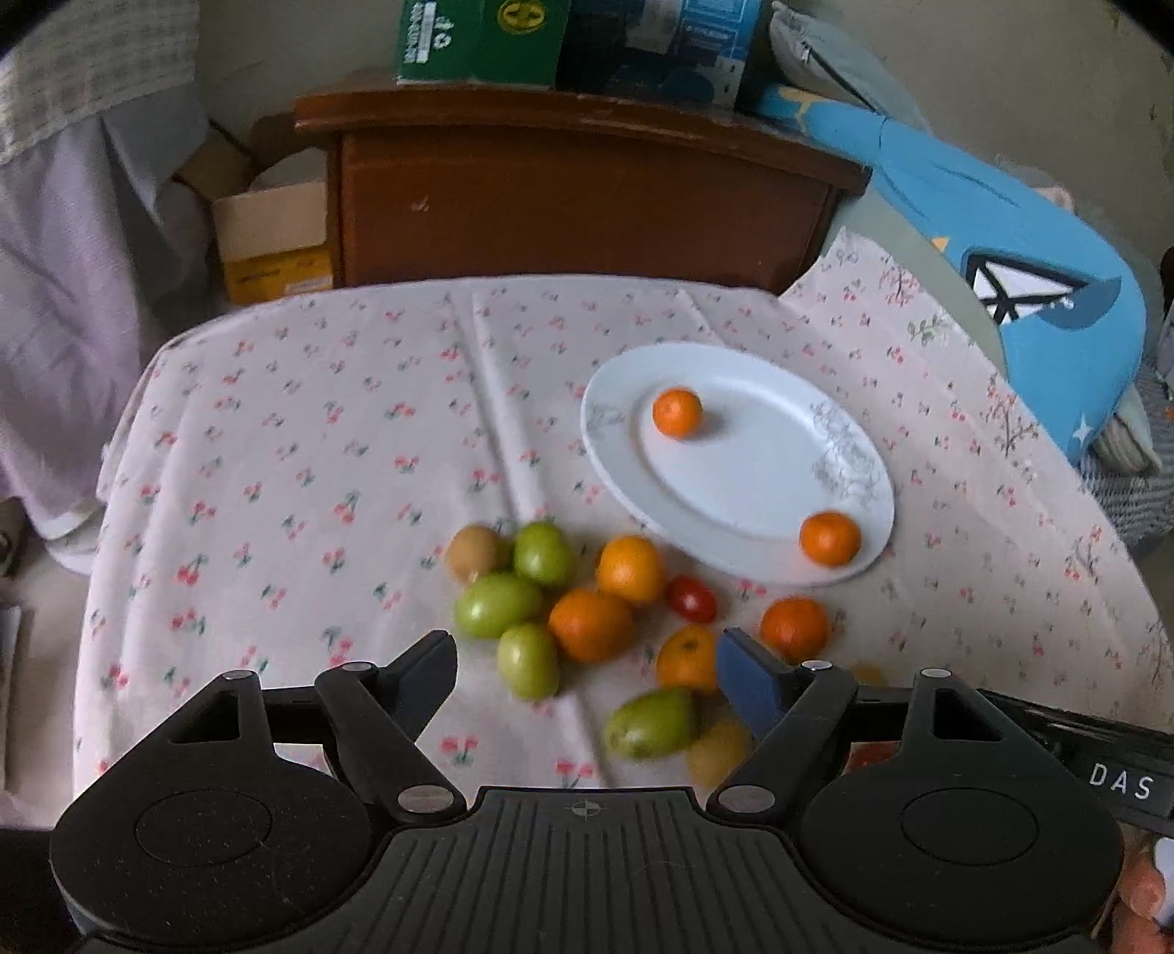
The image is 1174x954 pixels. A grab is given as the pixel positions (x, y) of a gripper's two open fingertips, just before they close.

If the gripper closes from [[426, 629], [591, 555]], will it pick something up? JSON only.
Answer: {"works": true}

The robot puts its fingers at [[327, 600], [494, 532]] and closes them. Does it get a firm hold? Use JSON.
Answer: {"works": false, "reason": "slips"}

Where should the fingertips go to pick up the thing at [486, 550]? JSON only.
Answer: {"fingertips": [[440, 650], [600, 567]]}

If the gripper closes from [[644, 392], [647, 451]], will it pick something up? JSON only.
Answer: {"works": false, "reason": "slips"}

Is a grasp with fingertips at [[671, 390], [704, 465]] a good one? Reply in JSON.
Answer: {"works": true}

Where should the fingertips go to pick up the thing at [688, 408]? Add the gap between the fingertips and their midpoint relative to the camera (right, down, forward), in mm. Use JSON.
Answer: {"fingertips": [[627, 416], [718, 432]], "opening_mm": 57, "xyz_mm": [51, -50, 324]}

